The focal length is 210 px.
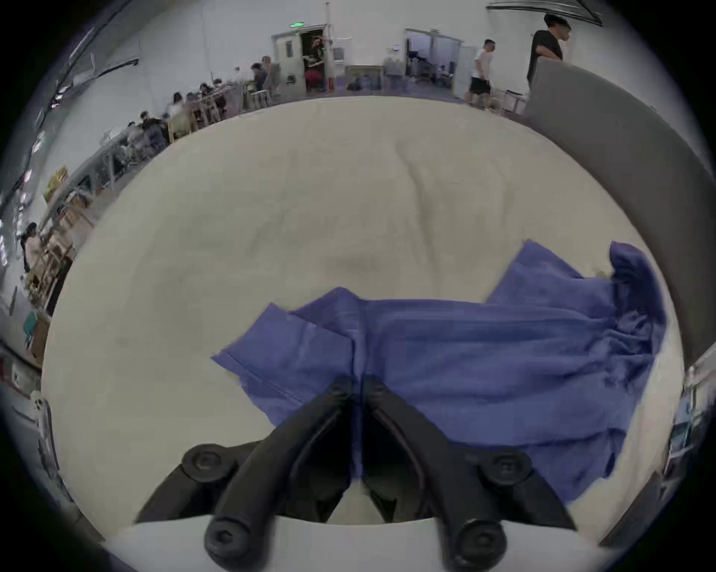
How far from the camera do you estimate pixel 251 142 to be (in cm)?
38.2

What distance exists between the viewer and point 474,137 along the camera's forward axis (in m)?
0.389

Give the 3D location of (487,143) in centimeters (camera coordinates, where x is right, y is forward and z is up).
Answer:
(31.4, 37.5, 35.1)

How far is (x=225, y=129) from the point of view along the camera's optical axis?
0.532 m

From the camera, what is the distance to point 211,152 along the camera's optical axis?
398 mm

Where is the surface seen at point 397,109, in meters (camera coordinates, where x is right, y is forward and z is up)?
(0.119, 0.492, 0.545)

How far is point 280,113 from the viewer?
0.538 metres

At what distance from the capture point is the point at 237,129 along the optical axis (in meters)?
0.494

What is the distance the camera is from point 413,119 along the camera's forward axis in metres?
0.427

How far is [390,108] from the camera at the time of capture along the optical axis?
1.628 feet

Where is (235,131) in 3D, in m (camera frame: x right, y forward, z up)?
(-0.393, 0.484, 0.502)

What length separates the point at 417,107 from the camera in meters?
0.528
